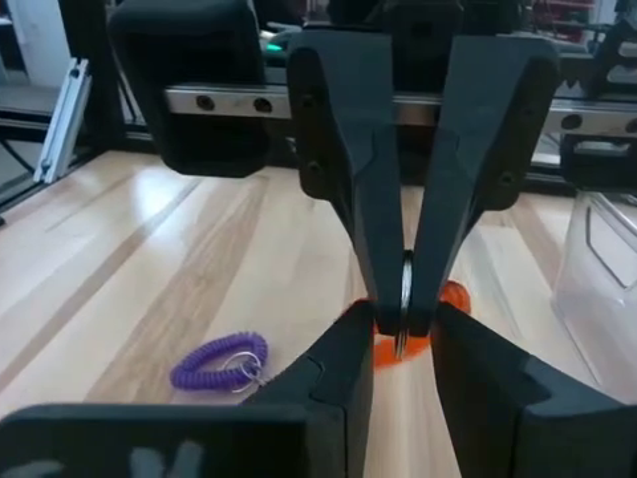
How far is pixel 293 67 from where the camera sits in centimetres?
12.1

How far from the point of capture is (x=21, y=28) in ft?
10.950

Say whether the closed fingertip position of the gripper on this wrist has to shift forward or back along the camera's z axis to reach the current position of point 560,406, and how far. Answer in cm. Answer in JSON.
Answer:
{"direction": "back", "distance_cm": 5.3}

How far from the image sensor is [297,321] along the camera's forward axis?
0.306 meters

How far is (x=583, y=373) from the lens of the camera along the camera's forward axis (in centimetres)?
26.5

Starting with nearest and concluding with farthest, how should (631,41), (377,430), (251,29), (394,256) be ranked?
1. (394,256)
2. (631,41)
3. (251,29)
4. (377,430)

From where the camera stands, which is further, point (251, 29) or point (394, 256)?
point (251, 29)

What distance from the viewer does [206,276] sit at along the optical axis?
0.348m

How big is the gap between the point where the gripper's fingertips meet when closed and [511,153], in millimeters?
60

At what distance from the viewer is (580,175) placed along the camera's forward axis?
147 mm

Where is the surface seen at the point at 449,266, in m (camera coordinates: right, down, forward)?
(0.029, 0.006, 0.094)

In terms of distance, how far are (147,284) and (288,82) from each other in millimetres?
255

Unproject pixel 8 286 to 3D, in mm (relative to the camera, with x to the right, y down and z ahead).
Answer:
(-219, 34, 328)

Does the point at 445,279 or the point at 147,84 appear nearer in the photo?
the point at 445,279

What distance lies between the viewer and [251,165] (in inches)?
6.74

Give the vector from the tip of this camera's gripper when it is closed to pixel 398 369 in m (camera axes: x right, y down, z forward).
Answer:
(0.029, 0.063, 0.160)

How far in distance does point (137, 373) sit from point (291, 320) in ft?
0.325

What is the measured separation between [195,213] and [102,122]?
0.213 m

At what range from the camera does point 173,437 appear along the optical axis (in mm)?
37

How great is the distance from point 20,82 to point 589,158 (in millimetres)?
4229

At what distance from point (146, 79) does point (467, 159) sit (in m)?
0.106

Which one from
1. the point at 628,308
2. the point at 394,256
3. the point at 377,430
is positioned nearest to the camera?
the point at 394,256

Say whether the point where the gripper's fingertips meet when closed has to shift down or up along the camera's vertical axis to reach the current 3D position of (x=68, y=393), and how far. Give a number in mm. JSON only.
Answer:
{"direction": "down", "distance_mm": 66}

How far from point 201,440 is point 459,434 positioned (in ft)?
0.200

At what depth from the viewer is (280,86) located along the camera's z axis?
148 mm

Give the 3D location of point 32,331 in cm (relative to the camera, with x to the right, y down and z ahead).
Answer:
(-17.9, 5.8, 29.0)

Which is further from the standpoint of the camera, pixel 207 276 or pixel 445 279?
pixel 207 276
